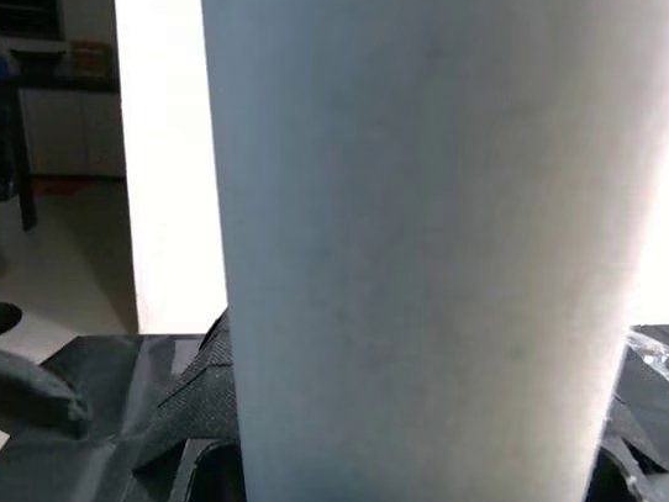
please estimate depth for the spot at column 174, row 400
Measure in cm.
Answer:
About 7.1 cm.
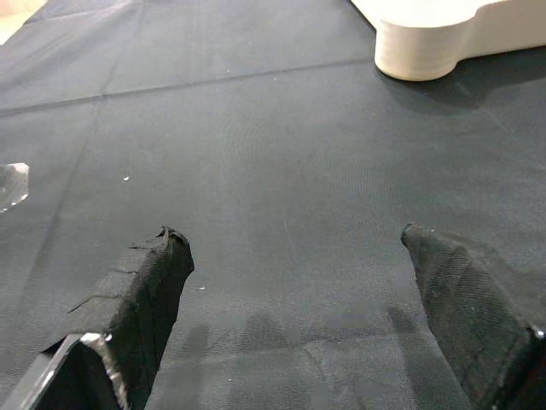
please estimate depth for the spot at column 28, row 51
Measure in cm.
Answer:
About 37.3 cm.
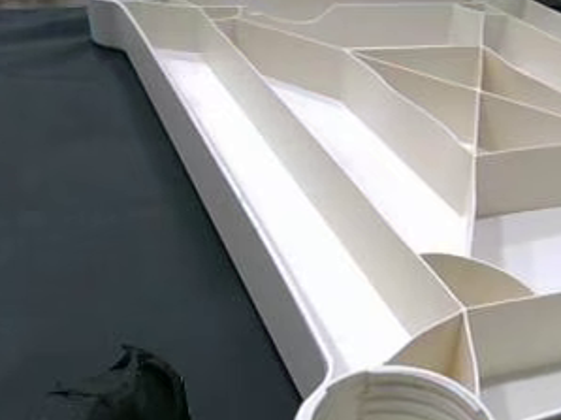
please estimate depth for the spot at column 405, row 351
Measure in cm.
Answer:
About 22.1 cm.
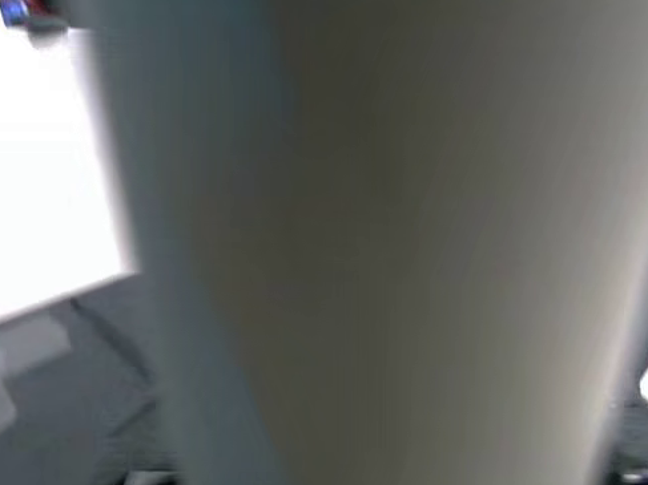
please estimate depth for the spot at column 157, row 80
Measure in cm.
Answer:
About 4.2 cm.
